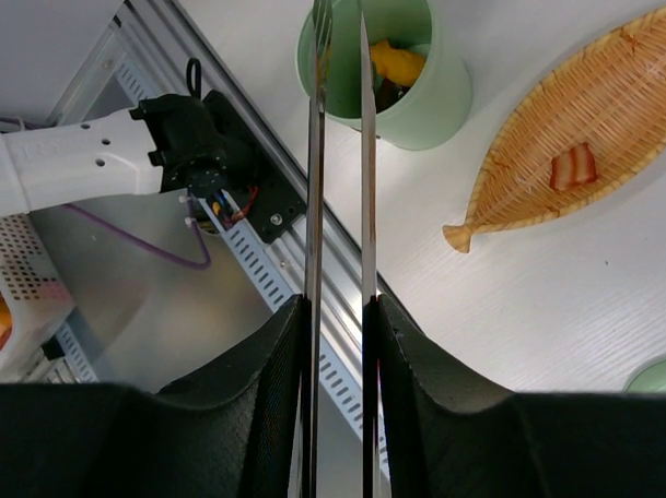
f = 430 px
Query: Project the fingertip-to-orange leaf-shaped dish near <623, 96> vector onto the approach axis: how long is it, in cm? Number only.
Result: 23.9
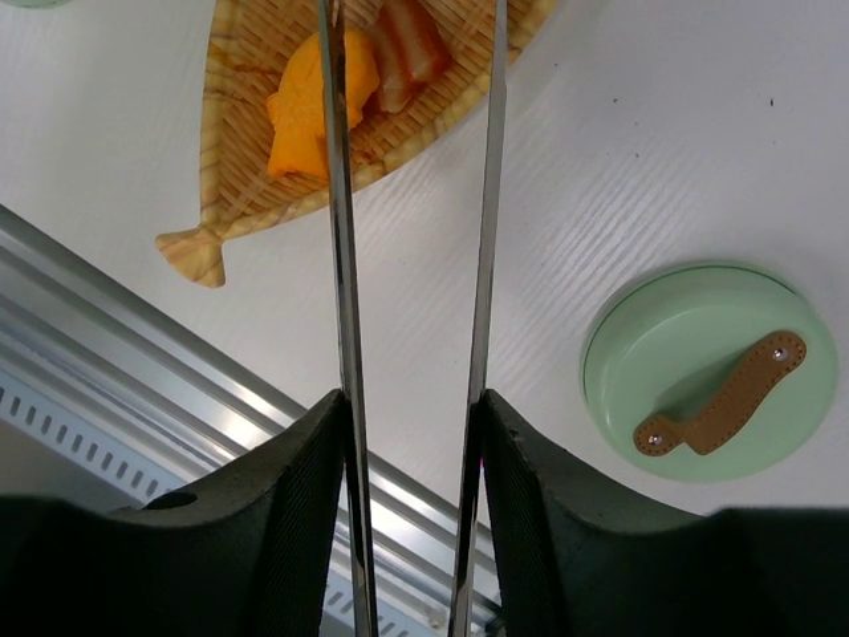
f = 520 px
Query: Project the fingertip-to-food near <414, 56> vector onto the approach axis: how long is it, in cm? Number only.
Result: 12.3
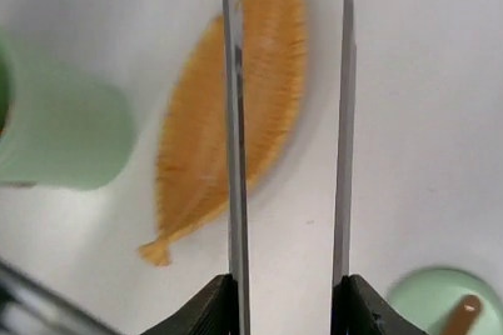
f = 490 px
Query: Project the fingertip-to-orange leaf-shaped dish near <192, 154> vector onto the approach axis: how long is it, in cm? Number only.
Result: 24.2
